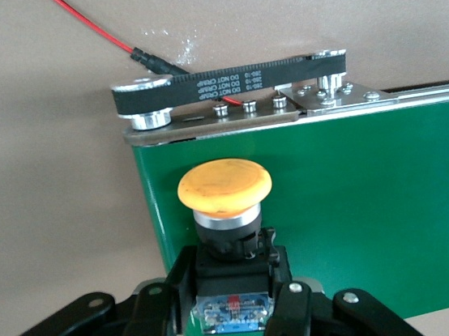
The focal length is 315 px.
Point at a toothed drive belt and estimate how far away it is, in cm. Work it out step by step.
Pixel: (235, 83)
Edge pixels: (115, 103), (344, 55)
Apparent size = √((344 - 115)² + (103 - 55)²) = 234 px
Real size ≈ 12.2 cm
Distance = focal length · real size / apparent size = 315 · 12.2 / 234 = 16.4 cm
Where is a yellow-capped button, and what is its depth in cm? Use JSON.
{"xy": [225, 187], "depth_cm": 12.3}
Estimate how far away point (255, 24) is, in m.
0.197
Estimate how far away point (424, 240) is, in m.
0.190
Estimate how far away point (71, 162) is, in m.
0.206
